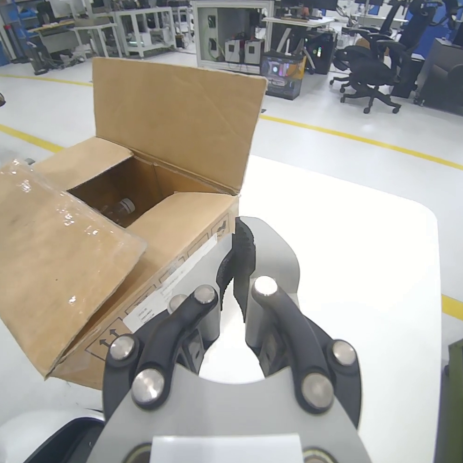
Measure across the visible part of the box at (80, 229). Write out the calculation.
Actual span ≈ 32.3 cm
Edge pixels: (3, 322), (214, 70)
Apparent span = sqrt((214 - 3)^2 + (322 - 70)^2) = 329 px
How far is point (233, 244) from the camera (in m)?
0.12
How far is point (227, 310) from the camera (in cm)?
35.5
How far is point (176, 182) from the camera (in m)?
0.34
